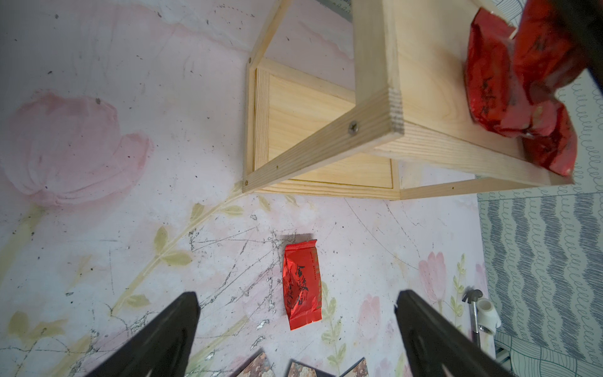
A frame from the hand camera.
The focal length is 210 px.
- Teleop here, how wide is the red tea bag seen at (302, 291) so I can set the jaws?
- 5.3cm
